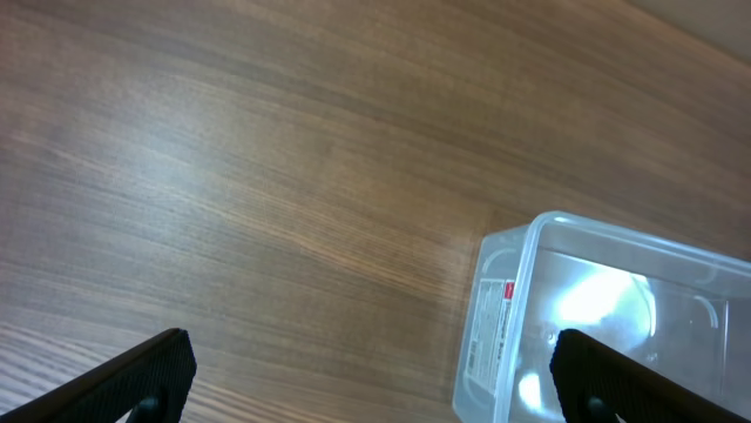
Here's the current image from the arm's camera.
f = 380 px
**How far would my fingertips travel in a straight line to get to the container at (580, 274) (millimetres)? A rough figure will do.**
341 mm in a straight line.

**What's the distance between the gripper's fingertips and the white label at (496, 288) (millimetres)? A rough figure will do.**
Distance is 211 mm.

